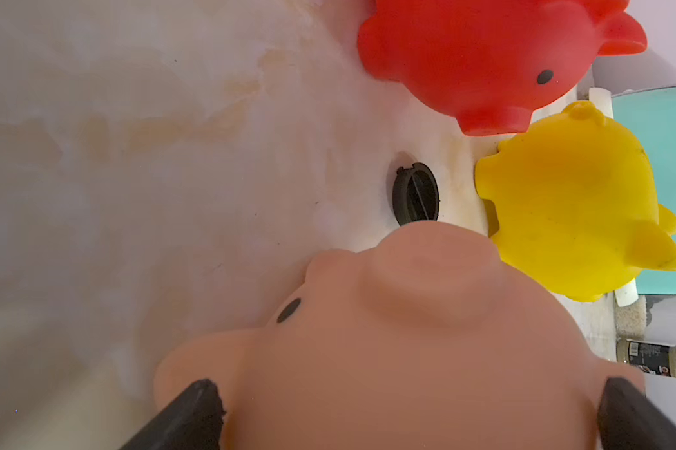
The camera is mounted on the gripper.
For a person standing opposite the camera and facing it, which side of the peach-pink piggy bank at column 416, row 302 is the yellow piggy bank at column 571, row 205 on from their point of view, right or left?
Left.
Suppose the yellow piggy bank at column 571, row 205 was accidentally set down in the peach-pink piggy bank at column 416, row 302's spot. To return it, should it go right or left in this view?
Right.
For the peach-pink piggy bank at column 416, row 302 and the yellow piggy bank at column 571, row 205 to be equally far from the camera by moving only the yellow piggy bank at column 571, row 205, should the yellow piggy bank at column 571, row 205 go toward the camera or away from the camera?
Toward the camera.
